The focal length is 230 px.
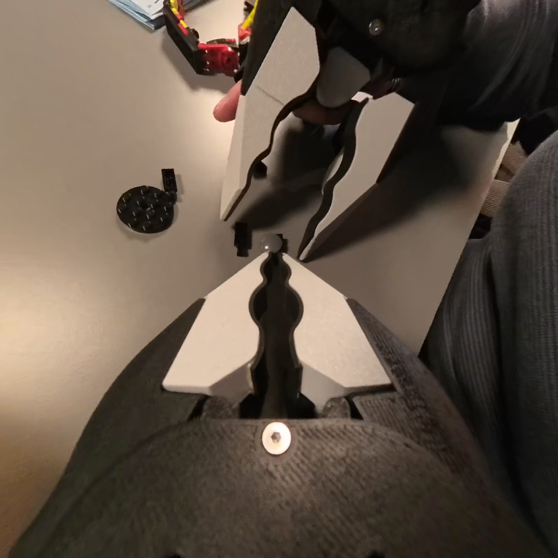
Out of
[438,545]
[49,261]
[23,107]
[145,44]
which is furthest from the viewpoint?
[145,44]

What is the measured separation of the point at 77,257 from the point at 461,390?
28.6 centimetres

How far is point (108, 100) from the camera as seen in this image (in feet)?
0.543

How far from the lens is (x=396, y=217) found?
19.7cm

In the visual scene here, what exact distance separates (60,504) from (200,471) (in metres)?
0.026

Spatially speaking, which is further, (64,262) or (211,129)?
(211,129)

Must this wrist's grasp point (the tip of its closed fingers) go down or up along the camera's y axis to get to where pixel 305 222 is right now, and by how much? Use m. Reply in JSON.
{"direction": "up", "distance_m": 0.027}

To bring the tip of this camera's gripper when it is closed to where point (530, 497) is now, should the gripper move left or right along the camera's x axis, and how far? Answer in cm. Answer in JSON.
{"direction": "right", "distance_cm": 14.5}

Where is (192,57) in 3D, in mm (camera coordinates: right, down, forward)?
(-69, -175, 185)

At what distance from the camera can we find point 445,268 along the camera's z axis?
19.2 centimetres

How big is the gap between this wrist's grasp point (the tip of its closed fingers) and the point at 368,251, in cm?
7.4

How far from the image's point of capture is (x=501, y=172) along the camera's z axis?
140.0 centimetres

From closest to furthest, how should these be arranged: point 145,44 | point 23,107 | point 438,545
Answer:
point 438,545 < point 23,107 < point 145,44

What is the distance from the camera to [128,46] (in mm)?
184

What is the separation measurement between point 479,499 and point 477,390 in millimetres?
179

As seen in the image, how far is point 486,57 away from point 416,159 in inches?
3.46

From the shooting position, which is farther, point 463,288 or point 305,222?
point 463,288

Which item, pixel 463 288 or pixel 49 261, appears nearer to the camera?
pixel 49 261

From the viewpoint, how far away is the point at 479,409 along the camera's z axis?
0.176 meters

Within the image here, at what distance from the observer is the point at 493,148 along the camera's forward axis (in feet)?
0.858

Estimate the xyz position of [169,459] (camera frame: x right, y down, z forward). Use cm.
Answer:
(-2.2, 3.6, 4.7)

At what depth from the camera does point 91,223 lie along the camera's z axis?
0.138 meters

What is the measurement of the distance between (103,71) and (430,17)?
211 millimetres

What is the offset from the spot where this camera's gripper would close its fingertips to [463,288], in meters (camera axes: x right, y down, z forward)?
(0.171, 0.024, 0.065)

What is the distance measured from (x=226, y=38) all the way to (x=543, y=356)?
33.3cm

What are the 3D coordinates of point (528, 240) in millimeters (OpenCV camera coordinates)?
(163, -25, 153)

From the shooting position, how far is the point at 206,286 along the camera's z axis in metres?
0.143
